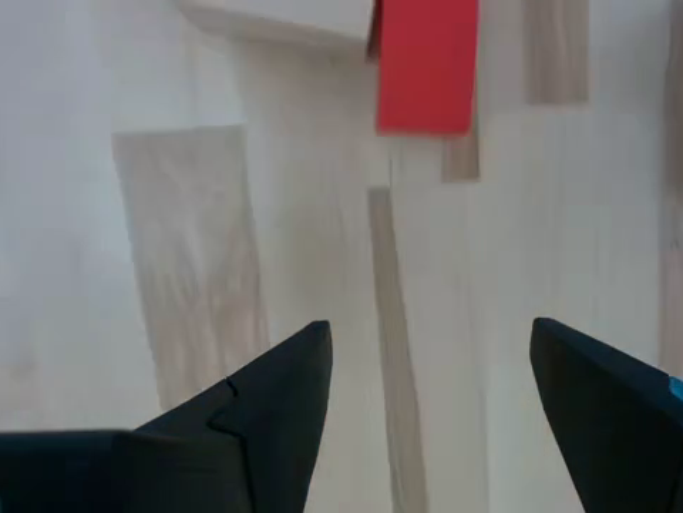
[request] closer to camera: the red arch block at column 427, row 64 or the point at column 498, row 413?
[reply] The red arch block at column 427, row 64
[request] What distance separates the point at column 189, row 113 from the red arch block at column 427, row 64 (millimeters)? Roughly is fine. Spell it out.
[reply] Eighty-eight millimetres
[request] From where this photo was taken, how far away is the point at column 43, row 341 (millimeters)? Roughly is fine. Spell it out.
[reply] One hundred eighty-nine millimetres
[request] If I'm looking through this camera, how far away is the point at column 497, row 446 (millimeters)? Roughly is fine. Spell it out.
[reply] One hundred ninety-six millimetres
[request] Please give distance of the point at column 626, row 281 from the point at column 498, row 413. (Unit: millimeters) Roughly is fine. Spell it out.
[reply] Seventy-eight millimetres
[request] How far is the point at column 7, row 251 from the point at column 43, row 341 (millimeters)? Roughly is fine. Spell it out.
[reply] Thirty-six millimetres
[request] Check: the point at column 131, row 399 nearer than 300 millimetres to camera? Write 1 for yes and 0 for no.
[reply] 1
[request] How far away from the viewer does the point at column 7, row 251 sit (millimeters)? Roughly is fine. Spell it out.
[reply] One hundred eighty-three millimetres
